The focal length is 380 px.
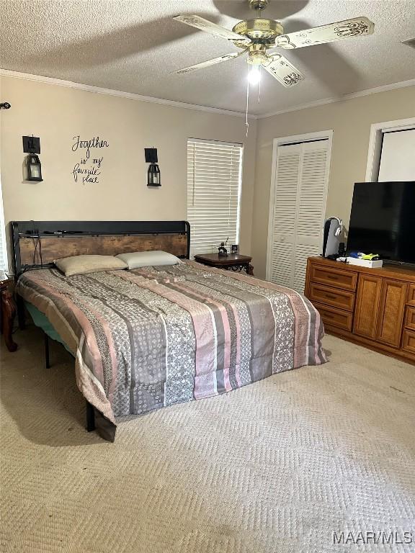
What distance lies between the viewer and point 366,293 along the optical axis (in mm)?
3535

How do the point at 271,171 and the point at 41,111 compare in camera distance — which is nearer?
the point at 41,111

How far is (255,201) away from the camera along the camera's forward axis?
5.33 metres

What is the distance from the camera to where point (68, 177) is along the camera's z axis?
3977mm

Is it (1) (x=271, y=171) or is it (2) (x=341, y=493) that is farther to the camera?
(1) (x=271, y=171)

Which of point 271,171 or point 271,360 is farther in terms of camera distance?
point 271,171

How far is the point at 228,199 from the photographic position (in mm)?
5160

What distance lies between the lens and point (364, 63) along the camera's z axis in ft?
10.2

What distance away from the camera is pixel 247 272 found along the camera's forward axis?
4.78m

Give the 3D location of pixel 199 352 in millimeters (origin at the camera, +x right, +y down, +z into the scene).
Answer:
(-51, 511, 2566)

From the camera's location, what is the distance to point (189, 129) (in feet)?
15.2

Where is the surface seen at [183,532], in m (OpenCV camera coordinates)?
(-0.10, 1.07, 1.59)

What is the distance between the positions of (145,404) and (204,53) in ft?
8.58

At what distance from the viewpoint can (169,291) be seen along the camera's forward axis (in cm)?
304

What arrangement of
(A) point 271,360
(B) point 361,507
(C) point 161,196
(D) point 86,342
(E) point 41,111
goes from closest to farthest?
(B) point 361,507
(D) point 86,342
(A) point 271,360
(E) point 41,111
(C) point 161,196

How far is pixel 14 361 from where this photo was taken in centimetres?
319

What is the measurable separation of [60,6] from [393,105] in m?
3.00

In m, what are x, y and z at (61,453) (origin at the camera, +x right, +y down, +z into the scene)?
(-0.79, 0.95, 2.06)

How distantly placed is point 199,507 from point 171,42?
9.61 ft

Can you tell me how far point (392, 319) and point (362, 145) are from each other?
184 centimetres

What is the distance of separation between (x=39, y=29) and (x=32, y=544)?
297cm

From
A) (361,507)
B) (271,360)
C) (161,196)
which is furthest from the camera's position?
(161,196)

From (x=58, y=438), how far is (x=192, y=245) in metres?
3.16
